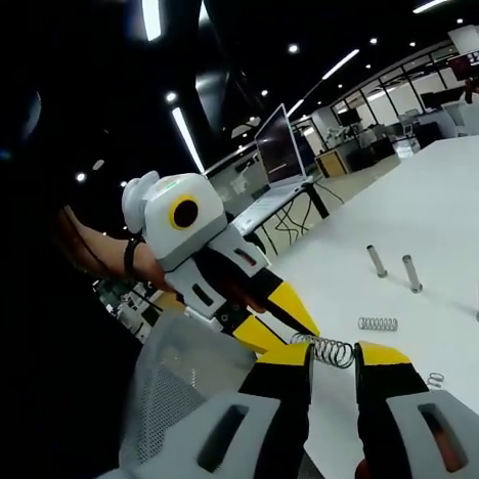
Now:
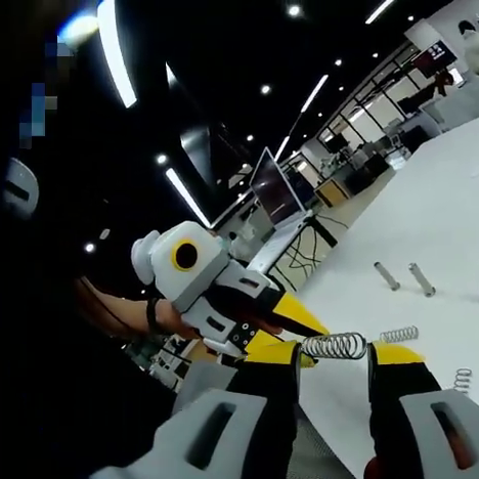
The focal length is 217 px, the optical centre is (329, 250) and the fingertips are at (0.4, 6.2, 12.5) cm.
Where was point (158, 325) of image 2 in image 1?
[134, 271]
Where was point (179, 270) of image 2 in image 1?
[174, 228]
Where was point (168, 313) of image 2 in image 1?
[148, 261]
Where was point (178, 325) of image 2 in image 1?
[157, 279]
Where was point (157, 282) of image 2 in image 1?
[145, 234]
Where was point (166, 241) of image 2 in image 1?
[166, 191]
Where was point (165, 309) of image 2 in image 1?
[145, 255]
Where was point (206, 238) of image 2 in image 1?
[210, 198]
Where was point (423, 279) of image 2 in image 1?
[413, 274]
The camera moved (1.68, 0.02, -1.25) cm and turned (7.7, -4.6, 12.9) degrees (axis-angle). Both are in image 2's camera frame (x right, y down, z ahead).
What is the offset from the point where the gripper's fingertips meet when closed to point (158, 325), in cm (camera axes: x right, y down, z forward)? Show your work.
Match in image 1: (134, 271)
Lens distortion: too large to triangulate
Depth by eye: about 21.6 cm
Right of the camera: about -23.7 cm
Down from the camera: about 10.5 cm
Offset = (right, down, depth) - fingertips = (-23.7, 10.5, 21.6) - (0.4, 6.2, 12.5) = (-24.1, 4.3, 9.1) cm
Between the fingers? no
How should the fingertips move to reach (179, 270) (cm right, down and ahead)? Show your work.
Match in image 1: (174, 228)
Lens distortion: too large to triangulate
Depth by eye: about 15.4 cm
Right of the camera: about -13.0 cm
Down from the camera: about 1.8 cm
Offset = (right, down, depth) - fingertips = (-13.0, 1.8, 15.4) - (0.4, 6.2, 12.5) = (-13.4, -4.4, 2.9) cm
Between the fingers? no
